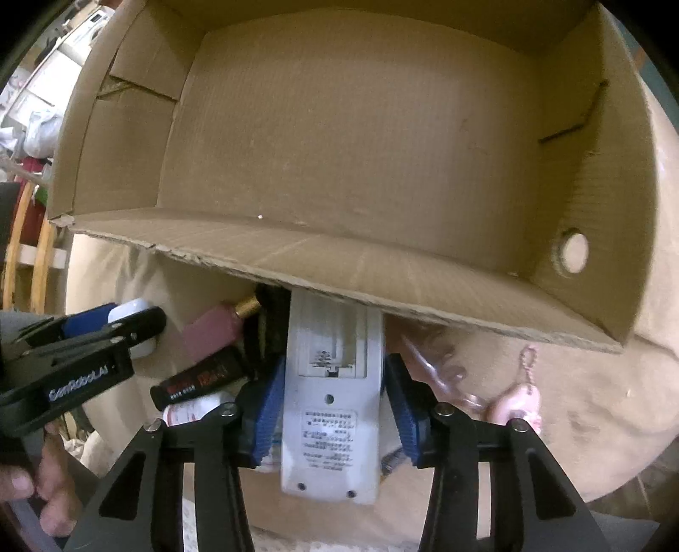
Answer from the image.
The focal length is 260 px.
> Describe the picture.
A gripper with blue-padded fingers is around a white remote-like device lying face down, beside an empty open cardboard box and an assortment of small items on a beige surface.
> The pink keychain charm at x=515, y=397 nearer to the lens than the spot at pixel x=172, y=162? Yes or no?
yes
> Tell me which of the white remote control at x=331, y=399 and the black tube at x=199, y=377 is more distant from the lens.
the black tube
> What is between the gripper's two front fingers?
A white remote-like device
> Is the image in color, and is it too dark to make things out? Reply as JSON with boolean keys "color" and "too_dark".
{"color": true, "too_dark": false}
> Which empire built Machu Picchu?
The Inca Empire built Machu Picchu.
